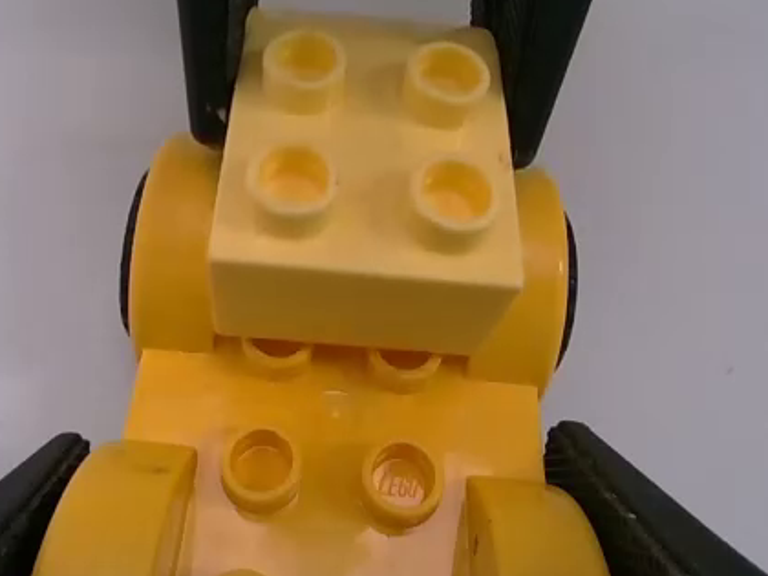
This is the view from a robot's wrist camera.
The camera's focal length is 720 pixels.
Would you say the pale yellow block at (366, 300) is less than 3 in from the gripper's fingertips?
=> yes
